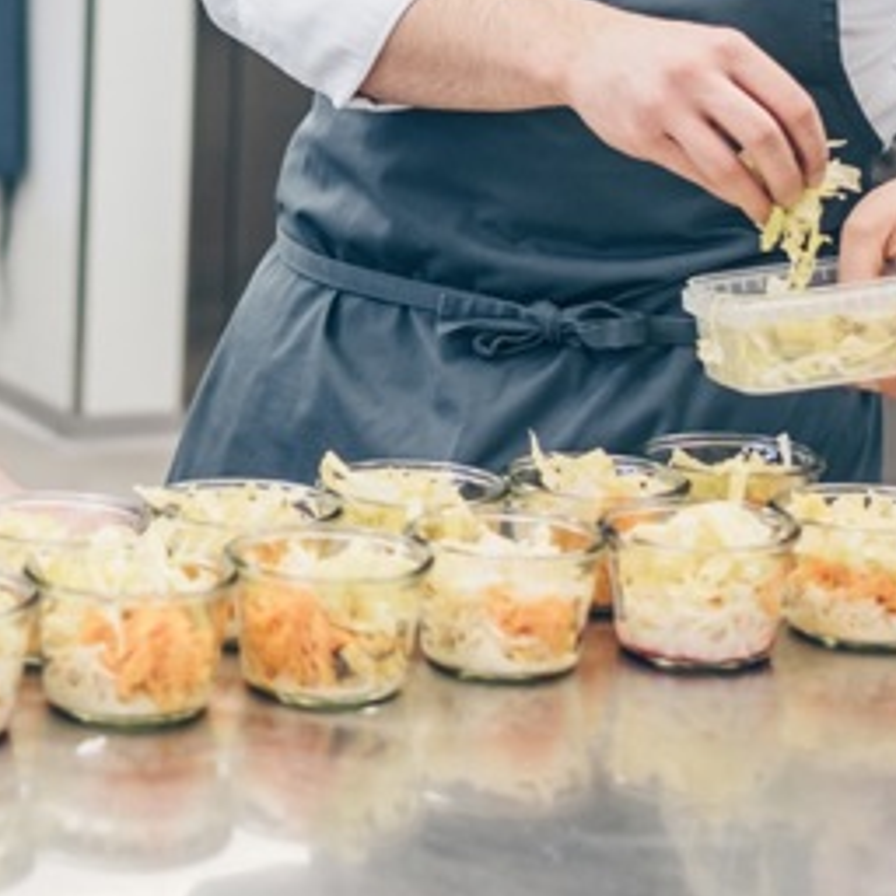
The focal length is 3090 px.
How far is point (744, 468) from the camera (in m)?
1.838
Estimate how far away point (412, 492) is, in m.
1.784
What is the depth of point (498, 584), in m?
1.622
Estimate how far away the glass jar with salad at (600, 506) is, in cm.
180.2
